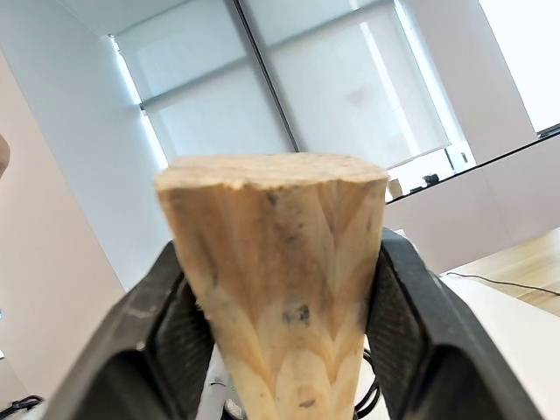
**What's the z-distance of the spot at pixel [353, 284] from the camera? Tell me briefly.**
Close to 0.065 m.

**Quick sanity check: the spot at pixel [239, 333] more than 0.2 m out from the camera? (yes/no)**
No.

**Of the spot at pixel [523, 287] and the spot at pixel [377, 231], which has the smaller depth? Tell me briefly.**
The spot at pixel [377, 231] is closest.

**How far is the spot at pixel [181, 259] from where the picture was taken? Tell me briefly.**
0.060 m.

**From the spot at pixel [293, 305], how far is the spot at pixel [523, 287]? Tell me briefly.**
I get 0.949 m.

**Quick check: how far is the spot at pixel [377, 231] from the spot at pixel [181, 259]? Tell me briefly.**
My estimate is 0.046 m.

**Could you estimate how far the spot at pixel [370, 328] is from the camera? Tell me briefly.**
I'd estimate 0.071 m.

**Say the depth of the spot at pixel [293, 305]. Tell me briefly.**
Depth: 0.064 m.

